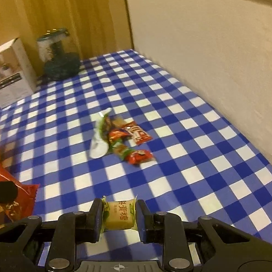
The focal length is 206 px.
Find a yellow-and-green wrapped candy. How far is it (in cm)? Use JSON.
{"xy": [119, 215], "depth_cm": 13.5}
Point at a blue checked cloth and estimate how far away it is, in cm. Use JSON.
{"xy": [202, 157], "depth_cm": 31.6}
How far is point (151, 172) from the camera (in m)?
0.316
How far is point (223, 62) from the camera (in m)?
0.315
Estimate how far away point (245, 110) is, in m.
0.307
